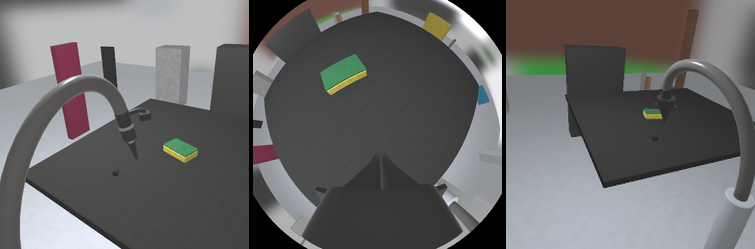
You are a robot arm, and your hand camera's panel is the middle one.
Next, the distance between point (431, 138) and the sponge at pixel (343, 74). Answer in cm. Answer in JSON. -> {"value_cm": 29}
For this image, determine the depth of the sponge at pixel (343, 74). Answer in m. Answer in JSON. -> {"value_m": 0.18}
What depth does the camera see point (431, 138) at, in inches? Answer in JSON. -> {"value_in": 8}
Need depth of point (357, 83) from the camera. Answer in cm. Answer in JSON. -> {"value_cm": 22}
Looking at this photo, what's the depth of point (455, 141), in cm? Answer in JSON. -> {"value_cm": 21}
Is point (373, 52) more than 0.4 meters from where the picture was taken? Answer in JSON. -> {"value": false}
